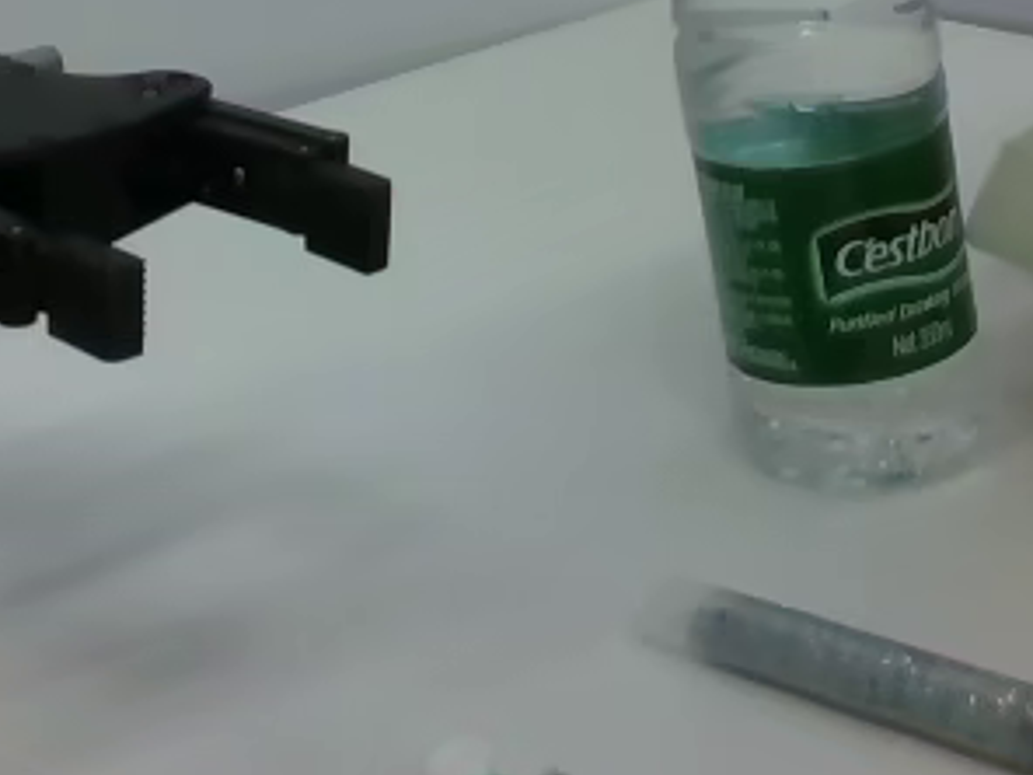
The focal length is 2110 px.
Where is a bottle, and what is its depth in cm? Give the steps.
Position in the image: (811, 71)
Endpoints: (685, 119), (940, 80)
Size in the image = sqrt((940 - 685)^2 + (119 - 80)^2) = 258 px
Physical size: about 5.7 cm
Distance from the camera = focal length * physical size / size in the image = 2110 * 5.7 / 258 = 46.6 cm
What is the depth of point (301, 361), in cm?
64.5
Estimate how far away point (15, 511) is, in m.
0.58
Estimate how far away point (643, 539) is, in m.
0.49
